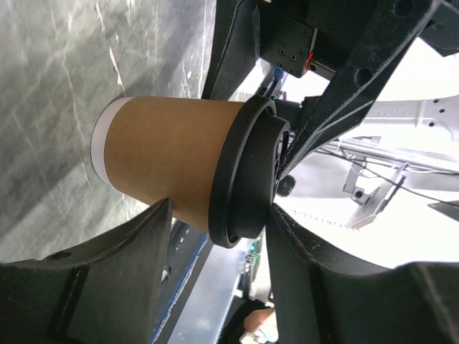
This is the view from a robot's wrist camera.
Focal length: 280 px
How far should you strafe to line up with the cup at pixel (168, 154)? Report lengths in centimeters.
left 2.3

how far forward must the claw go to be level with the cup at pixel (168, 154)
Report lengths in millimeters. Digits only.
13

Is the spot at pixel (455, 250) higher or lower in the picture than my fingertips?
lower

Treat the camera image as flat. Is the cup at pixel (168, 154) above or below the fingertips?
above

